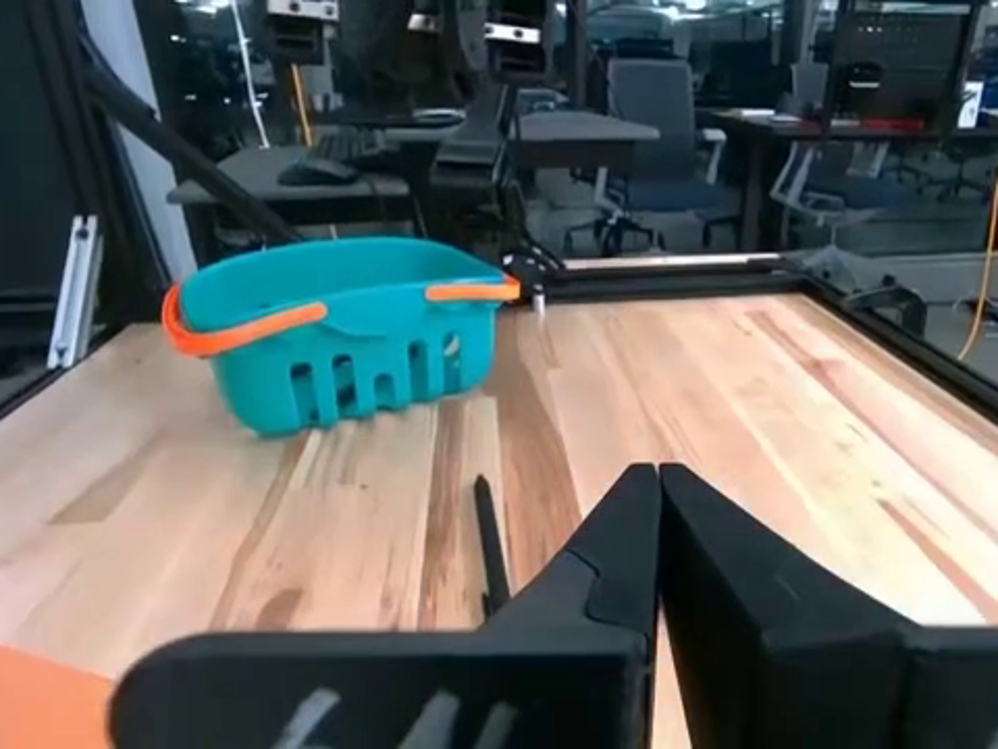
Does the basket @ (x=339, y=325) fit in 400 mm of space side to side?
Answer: Yes.
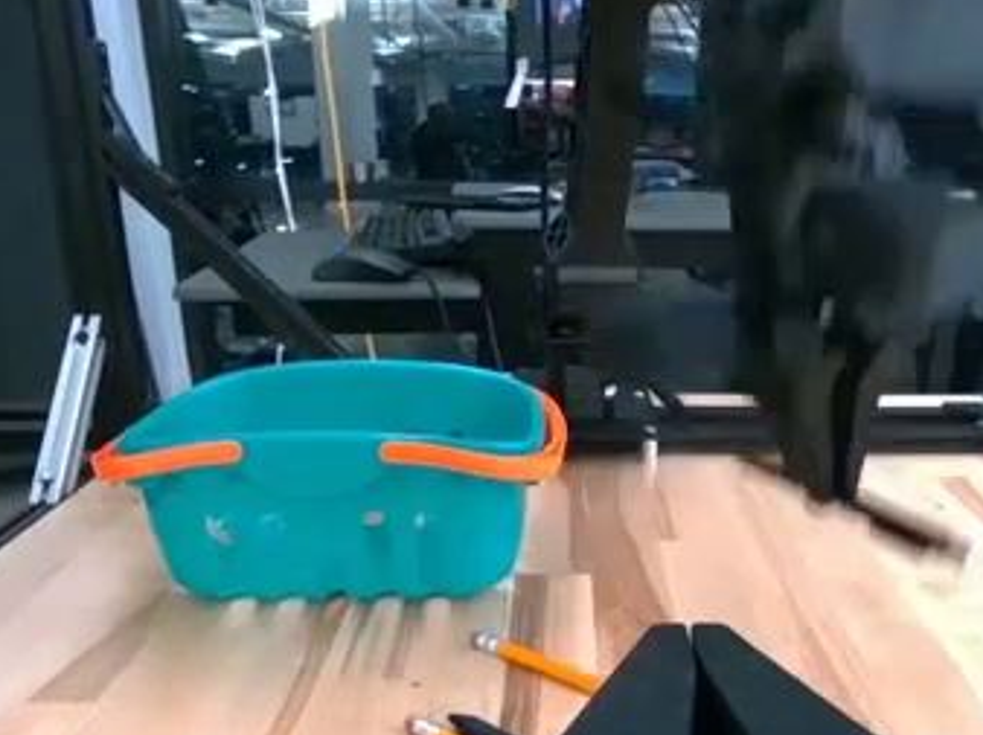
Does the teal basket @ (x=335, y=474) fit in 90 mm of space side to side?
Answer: No.
